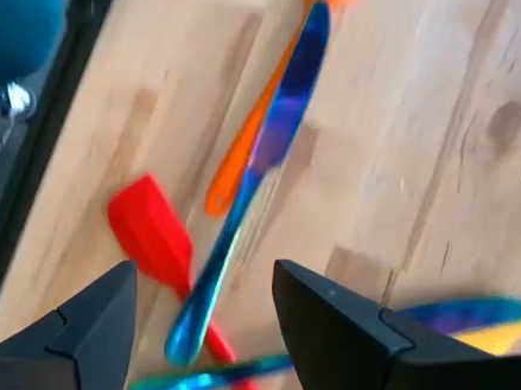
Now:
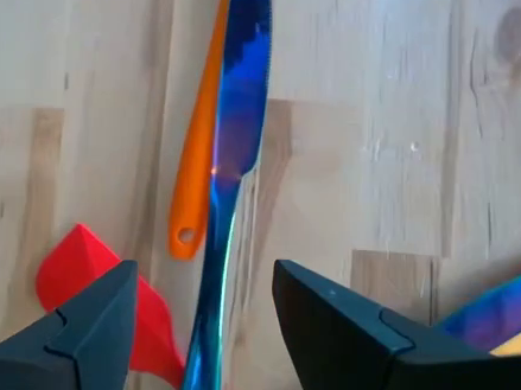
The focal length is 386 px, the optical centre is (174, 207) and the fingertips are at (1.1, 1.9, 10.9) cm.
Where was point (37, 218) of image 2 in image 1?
[120, 160]
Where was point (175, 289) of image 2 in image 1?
[200, 235]
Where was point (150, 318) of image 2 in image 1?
[178, 249]
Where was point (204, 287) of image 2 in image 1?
[220, 239]
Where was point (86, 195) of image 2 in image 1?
[158, 154]
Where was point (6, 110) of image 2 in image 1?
[121, 84]
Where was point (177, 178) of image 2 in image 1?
[223, 160]
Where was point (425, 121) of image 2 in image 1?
[416, 167]
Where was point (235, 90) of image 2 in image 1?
[281, 110]
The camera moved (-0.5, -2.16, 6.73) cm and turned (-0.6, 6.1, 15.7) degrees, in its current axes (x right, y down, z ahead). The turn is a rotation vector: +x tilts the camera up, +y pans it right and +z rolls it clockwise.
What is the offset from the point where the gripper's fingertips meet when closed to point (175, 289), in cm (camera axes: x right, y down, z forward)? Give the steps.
Same point in image 1: (200, 235)
Lens distortion: small
With the camera's turn undone = (200, 235) rotated by (0.6, -6.1, -15.7) degrees = (165, 228)
Parallax in y = 228 - 289 = -61 px
Pixels from centre = 228 - 207 = 21 px
Depth = (focal length * move down - pixels from centre * move ahead) / parallax = (386 * (-2.16) - 21 * 6.73) / (-61) = (-833.76 - 141.33) / (-61) = -975.09 / (-61) = 16.0 cm
Right of the camera = (x - centre x) * depth / focal length = (175 - 174) * 16.0 / 386 = 0.0 cm
Down from the camera = (y - centre y) * depth / focal length = (289 - 207) * 16.0 / 386 = 3.4 cm
Offset = (right, down, depth) - fingertips = (0.0, 3.4, 16.0) - (1.1, 1.9, 10.9) = (-1.1, 1.5, 5.1) cm
Between the fingers? no
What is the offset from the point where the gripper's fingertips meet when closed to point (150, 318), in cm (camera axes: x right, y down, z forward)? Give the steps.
Same point in image 1: (178, 249)
Lens distortion: small
With the camera's turn undone = (178, 249) rotated by (0.6, -6.1, -15.7) degrees = (148, 248)
Parallax in y = 248 - 318 = -70 px
Pixels from centre = 248 - 207 = 41 px
Depth = (focal length * move down - pixels from centre * move ahead) / parallax = (386 * (-2.16) - 41 * 6.73) / (-70) = (-833.76 - 275.93) / (-70) = -1109.69 / (-70) = 15.9 cm
Right of the camera = (x - centre x) * depth / focal length = (150 - 174) * 15.9 / 386 = -1.0 cm
Down from the camera = (y - centre y) * depth / focal length = (318 - 207) * 15.9 / 386 = 4.6 cm
Offset = (right, down, depth) - fingertips = (-1.0, 4.6, 15.9) - (1.1, 1.9, 10.9) = (-2.1, 2.7, 5.0) cm
Between the fingers? no
